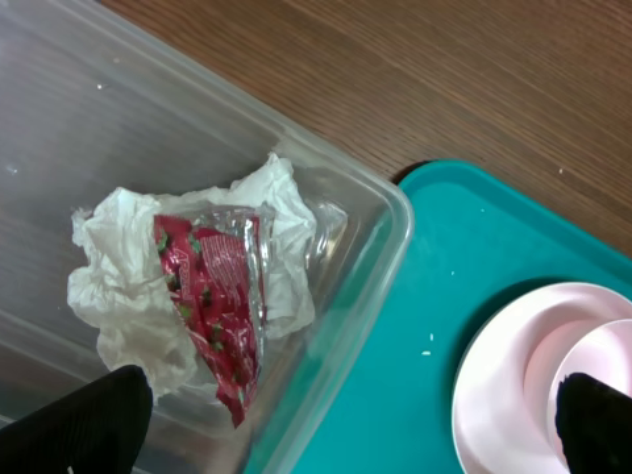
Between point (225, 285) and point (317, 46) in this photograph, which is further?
point (317, 46)

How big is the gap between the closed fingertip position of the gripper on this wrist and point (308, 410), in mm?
126

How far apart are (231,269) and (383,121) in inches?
6.09

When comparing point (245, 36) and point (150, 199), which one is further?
point (245, 36)

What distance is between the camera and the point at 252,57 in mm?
300

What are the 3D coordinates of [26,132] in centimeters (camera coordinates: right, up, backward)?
(-18.2, 6.6, -28.6)

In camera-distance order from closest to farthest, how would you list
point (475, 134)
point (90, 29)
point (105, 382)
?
1. point (105, 382)
2. point (90, 29)
3. point (475, 134)

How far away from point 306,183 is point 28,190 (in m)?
0.176

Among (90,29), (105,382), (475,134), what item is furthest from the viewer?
(475,134)

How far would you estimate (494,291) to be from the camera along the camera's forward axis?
319mm

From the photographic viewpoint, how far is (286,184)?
0.261 metres

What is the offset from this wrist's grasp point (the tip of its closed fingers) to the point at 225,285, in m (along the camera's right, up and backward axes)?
(-0.059, 0.007, -0.155)

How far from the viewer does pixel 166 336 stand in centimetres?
27.6

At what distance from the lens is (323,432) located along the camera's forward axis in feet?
1.017

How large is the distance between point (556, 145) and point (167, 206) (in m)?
0.289

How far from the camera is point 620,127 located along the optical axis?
32.8cm

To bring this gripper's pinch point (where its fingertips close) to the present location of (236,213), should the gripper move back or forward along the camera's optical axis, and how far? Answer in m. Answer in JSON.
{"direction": "forward", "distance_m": 0.159}

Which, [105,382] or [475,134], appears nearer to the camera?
[105,382]

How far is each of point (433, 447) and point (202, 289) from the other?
0.214 m

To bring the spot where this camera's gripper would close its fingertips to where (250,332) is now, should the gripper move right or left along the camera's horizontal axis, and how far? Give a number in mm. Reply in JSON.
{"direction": "left", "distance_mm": 46}

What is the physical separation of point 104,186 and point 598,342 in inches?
15.13

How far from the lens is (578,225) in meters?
0.327

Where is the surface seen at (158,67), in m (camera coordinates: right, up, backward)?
(-0.102, 0.111, -0.290)

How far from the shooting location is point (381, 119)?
0.309m

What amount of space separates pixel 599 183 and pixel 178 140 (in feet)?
1.067

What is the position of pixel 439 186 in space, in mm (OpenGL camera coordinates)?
(92, 38, -311)

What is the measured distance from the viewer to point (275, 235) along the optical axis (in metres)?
0.265
